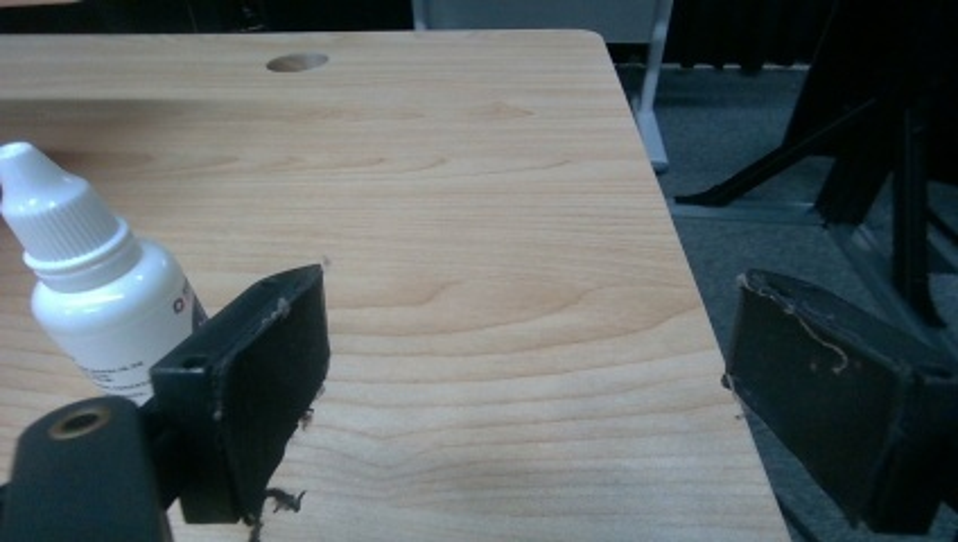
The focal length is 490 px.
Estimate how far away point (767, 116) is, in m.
1.535
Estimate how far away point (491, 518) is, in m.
0.123
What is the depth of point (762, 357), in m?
0.083
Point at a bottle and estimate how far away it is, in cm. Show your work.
Pixel: (96, 294)
Opposite edges: (35, 312), (126, 221)
Size in the image = sqrt((126 - 35)**2 + (312 - 221)**2) = 129 px
True size ~ 2.8 cm
Depth = focal length * true size / size in the image = 490 * 2.8 / 129 = 10.6 cm
